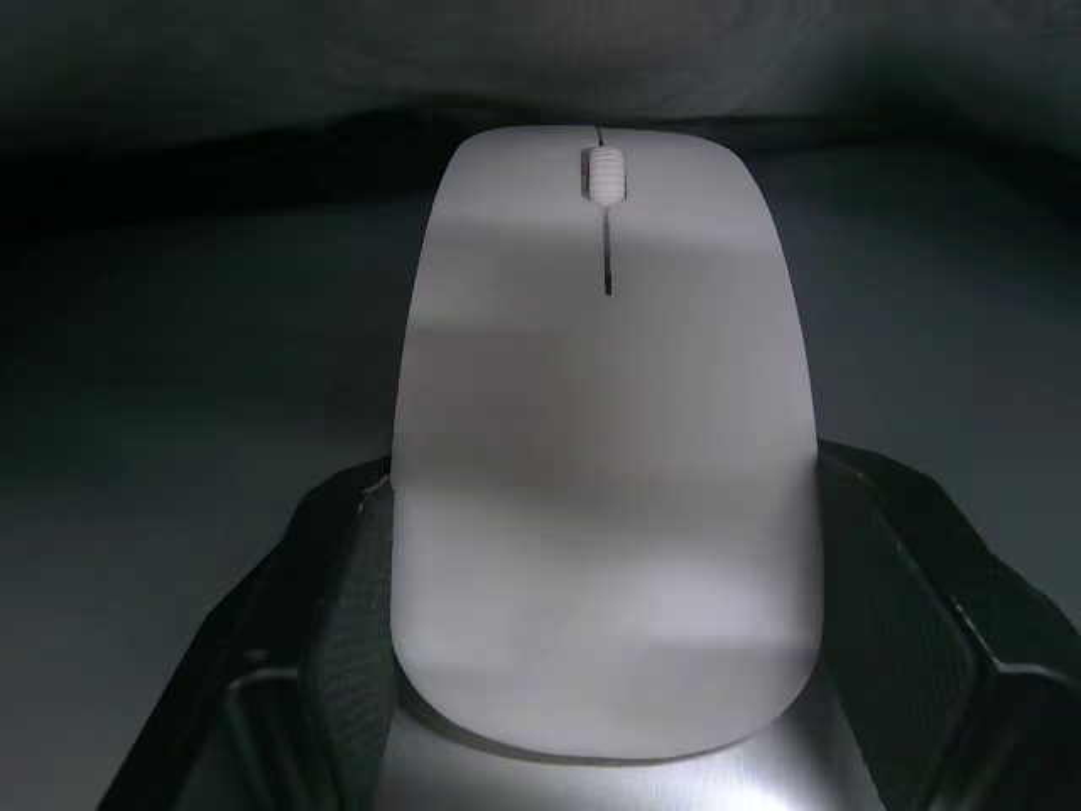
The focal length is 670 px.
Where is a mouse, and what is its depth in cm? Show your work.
Pixel: (605, 558)
Endpoints: (394, 442), (816, 442)
Size in the image = 816 - 394 = 422 px
Real size: about 5.4 cm
Distance = focal length * real size / size in the image = 670 * 5.4 / 422 = 8.6 cm
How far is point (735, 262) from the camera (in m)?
0.101
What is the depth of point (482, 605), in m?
0.079
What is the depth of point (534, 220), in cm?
10.4
